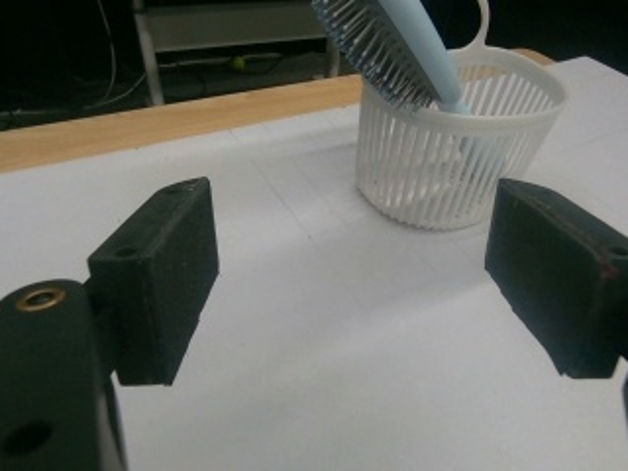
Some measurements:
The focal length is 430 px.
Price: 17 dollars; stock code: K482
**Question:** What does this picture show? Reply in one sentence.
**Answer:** A robot gripper's two dark fingers are over a white surface, with a light blue hairbrush standing in a white slatted plastic basket beyond them.

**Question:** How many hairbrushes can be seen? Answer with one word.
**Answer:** One

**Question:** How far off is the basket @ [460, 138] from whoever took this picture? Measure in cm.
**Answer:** 24.4 cm

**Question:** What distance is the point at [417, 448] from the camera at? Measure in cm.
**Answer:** 19.7 cm

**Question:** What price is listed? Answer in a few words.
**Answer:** 17 dollars

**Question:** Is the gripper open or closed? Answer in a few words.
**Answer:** It is open.

